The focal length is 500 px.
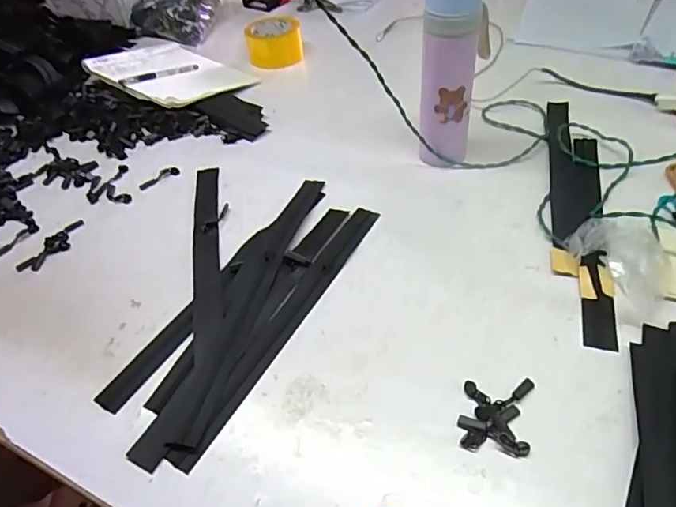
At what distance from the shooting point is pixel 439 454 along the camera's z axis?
1.326ft

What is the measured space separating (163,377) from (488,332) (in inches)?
12.57

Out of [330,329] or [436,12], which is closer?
[330,329]

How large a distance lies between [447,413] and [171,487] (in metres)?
0.239

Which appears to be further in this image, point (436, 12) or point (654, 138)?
point (654, 138)

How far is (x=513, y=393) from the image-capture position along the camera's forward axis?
0.431 m

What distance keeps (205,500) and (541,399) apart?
0.966 ft

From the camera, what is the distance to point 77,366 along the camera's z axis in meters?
0.493

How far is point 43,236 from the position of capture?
62.9 cm

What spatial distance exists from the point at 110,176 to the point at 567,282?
616mm

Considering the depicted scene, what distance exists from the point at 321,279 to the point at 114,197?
13.08 inches

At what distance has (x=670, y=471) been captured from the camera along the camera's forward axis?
1.201 ft

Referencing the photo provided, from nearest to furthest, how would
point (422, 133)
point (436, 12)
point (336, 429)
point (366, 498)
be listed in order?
point (366, 498) < point (336, 429) < point (436, 12) < point (422, 133)

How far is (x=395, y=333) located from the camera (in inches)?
19.30

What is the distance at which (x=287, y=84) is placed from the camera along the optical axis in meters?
0.889

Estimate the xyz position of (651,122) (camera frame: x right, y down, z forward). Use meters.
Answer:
(0.440, -0.183, 0.690)

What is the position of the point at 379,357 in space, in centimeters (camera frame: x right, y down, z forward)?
(4.0, 10.0, 47.3)

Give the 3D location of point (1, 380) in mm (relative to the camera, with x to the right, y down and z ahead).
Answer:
(-329, 124, 489)

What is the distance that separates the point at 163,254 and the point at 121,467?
249mm

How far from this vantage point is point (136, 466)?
0.418m

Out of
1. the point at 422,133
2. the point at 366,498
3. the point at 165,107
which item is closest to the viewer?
the point at 366,498

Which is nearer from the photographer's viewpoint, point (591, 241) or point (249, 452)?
point (249, 452)

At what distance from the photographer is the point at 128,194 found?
0.679m
